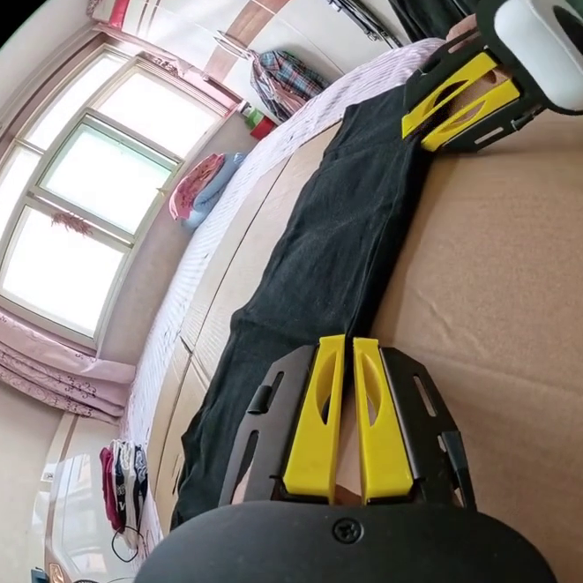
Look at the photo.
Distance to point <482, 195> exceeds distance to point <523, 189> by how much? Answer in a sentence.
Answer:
Relative to the camera, point <482, 195> is deeper than point <523, 189> by 36mm.
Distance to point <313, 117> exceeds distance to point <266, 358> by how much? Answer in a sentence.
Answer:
Relative to the camera, point <313, 117> is deeper than point <266, 358> by 735mm.
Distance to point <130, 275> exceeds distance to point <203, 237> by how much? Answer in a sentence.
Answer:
Relative to the camera, point <130, 275> is deeper than point <203, 237> by 740mm.
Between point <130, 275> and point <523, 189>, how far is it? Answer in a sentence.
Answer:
The 3D distance between point <523, 189> and point <130, 275> comes to 3160mm.
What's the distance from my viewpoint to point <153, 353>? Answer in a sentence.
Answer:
Measured from the camera, point <153, 353> is 1728mm away.
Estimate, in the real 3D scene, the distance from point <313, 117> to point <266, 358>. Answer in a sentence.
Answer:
A straight line from point <313, 117> to point <266, 358> would be 1197mm long.
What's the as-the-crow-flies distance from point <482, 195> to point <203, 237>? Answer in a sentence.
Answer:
The distance from point <482, 195> to point <203, 237> is 1871mm.
